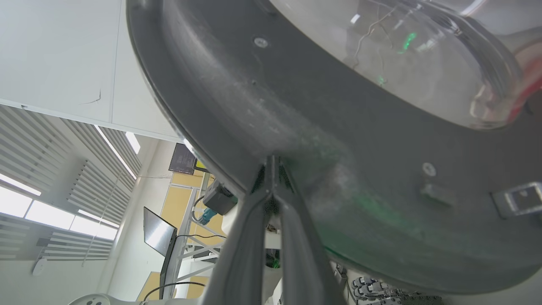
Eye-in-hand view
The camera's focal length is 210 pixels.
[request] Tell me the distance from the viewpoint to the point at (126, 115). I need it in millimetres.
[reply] Looks like 1009 mm.
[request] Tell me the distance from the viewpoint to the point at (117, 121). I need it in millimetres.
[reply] Looks like 1037 mm.
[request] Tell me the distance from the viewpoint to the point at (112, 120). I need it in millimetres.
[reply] Looks like 1031 mm.
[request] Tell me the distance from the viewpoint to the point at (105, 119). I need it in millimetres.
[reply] Looks like 1015 mm.
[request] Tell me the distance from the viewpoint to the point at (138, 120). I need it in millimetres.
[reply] Looks like 1016 mm.
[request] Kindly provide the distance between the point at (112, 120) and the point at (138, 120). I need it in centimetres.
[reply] My estimate is 14.2 cm.
